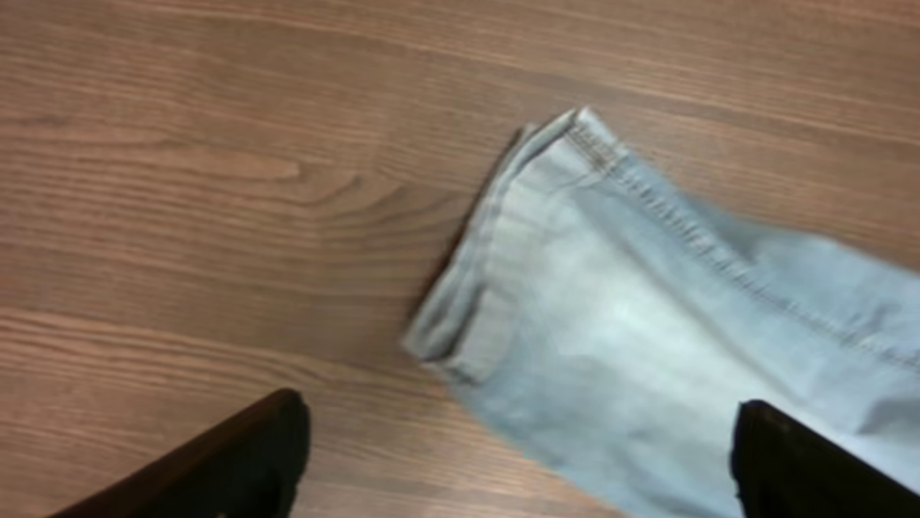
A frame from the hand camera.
Prompt: Relative to the gripper, how far over to the left or right is the denim? (in mm)
Response: Right by 72 mm.

Prompt: Is the gripper going to be short of the denim even after moving 100 mm in the direction it points?
Response: Yes.

